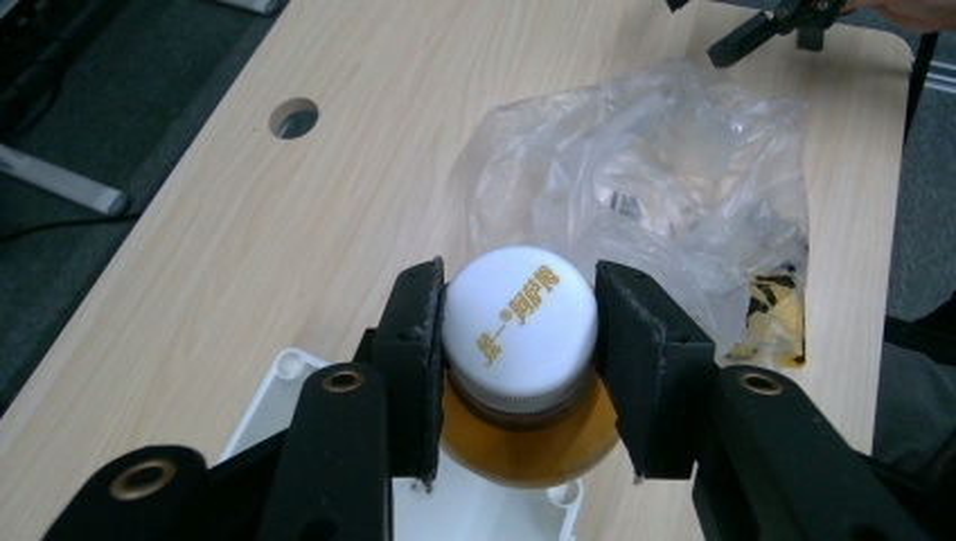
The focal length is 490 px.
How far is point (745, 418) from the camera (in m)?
0.062
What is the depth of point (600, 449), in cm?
10.6
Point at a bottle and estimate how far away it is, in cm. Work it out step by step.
Location: (528, 431)
Edge pixels: (529, 246), (529, 485)
Apparent size = 485 − 246 = 239 px
Actual size ≈ 5.0 cm
Depth = focal length × actual size ÷ apparent size = 490 × 5.0 ÷ 239 = 10.3 cm
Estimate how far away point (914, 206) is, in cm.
103.1
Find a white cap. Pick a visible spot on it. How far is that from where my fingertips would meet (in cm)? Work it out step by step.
Where the fingertips would meet: at (519, 303), depth ≈ 11.4 cm
White cap: at (519, 327), depth ≈ 9.0 cm
Forward = object depth − fingertip depth = 9.0 − 11.4 = -2.4 cm
Right of the fingertips ≈ -0.2 cm
Down from the fingertips ≈ 0.3 cm
Distance = √(forward² + right² + down²) = √((-2.4)² + (-0.2)² + 0.3²) = 2.4 cm
